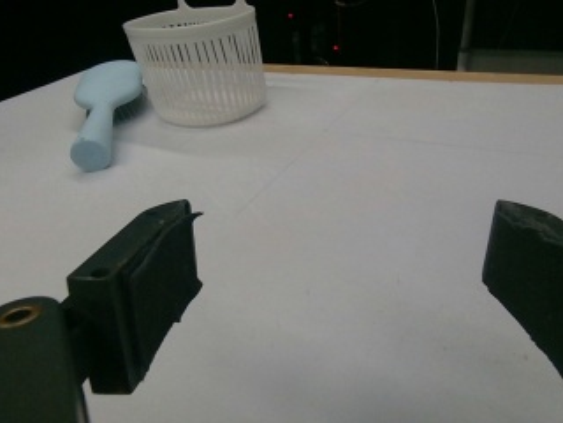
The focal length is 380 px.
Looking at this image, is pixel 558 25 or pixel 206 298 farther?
pixel 558 25

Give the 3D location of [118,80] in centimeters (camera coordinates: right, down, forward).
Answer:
(-17.8, -14.4, 43.2)

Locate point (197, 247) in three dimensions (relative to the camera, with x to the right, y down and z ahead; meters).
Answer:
(-0.050, 0.022, 0.233)

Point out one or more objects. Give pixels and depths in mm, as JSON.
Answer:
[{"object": "hairbrush", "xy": [104, 110], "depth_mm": 384}, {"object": "basket", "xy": [199, 71], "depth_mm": 349}]

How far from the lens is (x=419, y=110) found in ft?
1.15

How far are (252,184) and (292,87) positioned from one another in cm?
21.4

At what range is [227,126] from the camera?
38.1 cm

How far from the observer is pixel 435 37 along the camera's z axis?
1561mm

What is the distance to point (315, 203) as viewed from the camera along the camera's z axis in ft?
0.83

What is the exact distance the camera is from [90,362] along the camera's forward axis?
0.224 feet

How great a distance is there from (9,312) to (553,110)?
0.39m

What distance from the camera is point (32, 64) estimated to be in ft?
3.89

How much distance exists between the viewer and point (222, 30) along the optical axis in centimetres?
33.0

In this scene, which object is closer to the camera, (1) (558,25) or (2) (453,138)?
(2) (453,138)

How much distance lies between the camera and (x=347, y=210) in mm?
241

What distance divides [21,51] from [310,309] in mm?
1335

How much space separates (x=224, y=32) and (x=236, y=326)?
25.8cm

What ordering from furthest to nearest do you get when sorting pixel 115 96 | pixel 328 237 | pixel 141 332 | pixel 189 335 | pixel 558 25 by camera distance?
pixel 558 25 > pixel 115 96 > pixel 328 237 > pixel 189 335 > pixel 141 332
